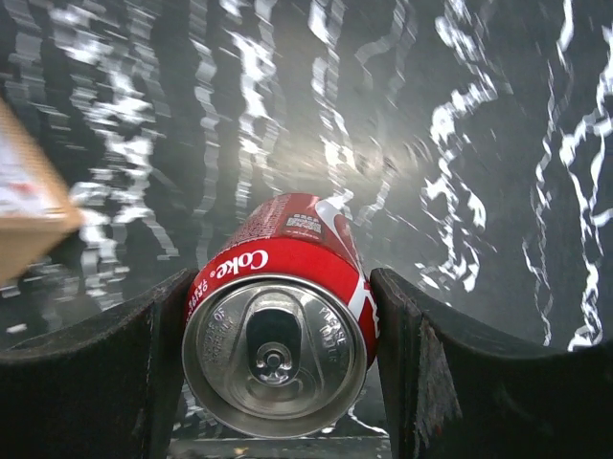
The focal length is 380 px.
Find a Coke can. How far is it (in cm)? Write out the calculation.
Location: (282, 329)
Opposite edges: (182, 352), (370, 289)
Span in the image = √((370 - 182)² + (352 - 289)²) = 198 px
Actual span ≈ 6.2 cm
Distance = focal length · actual span / span in the image = 380 · 6.2 / 198 = 11.9 cm
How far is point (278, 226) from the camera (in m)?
0.136
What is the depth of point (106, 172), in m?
0.297
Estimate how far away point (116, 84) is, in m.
0.292
